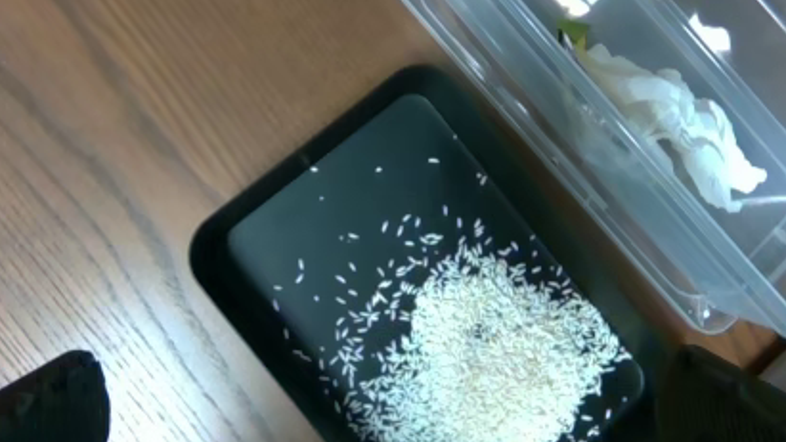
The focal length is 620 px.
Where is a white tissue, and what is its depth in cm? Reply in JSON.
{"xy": [676, 119], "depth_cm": 35.8}
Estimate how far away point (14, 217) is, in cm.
37.8
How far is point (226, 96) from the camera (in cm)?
39.5
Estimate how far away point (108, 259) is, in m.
0.380
